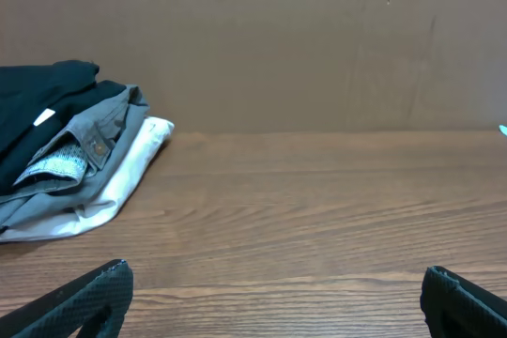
Does a leftward nudge carry the small white label seen at (x=49, y=112) toward the centre or away from the centre of the image?

Away from the centre

If the image centre were the origin and the x-axis pointed right, would the small white label seen at (x=49, y=112)'s x value be negative or positive?

Negative

